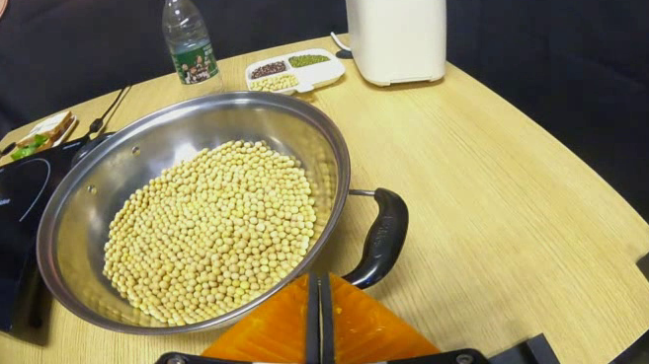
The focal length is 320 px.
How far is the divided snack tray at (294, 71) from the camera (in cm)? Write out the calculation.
Physical size ~ 16.6 cm
Edge pixels: (246, 83), (342, 64)
Apparent size = sqrt((342 - 246)**2 + (83 - 64)**2) = 98 px
Distance = focal length * physical size / apparent size = 320 * 16.6 / 98 = 54.2 cm
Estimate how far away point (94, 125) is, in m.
0.46
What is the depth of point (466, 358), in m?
0.06
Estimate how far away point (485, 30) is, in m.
0.78
